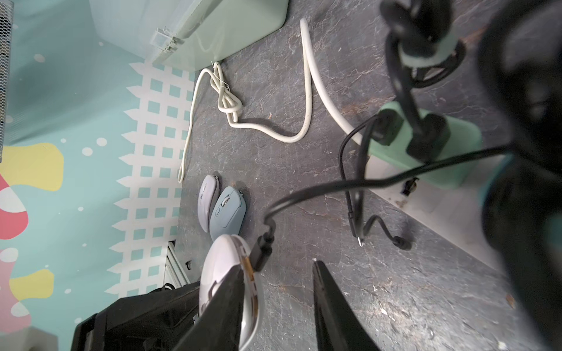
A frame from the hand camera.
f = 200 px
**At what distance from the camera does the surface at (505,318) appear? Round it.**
4in

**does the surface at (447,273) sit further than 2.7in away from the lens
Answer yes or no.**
Yes

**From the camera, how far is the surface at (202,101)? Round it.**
20in

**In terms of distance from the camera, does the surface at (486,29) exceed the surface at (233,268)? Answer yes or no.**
Yes

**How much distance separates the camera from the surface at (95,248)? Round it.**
21in

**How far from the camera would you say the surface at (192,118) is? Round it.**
22in

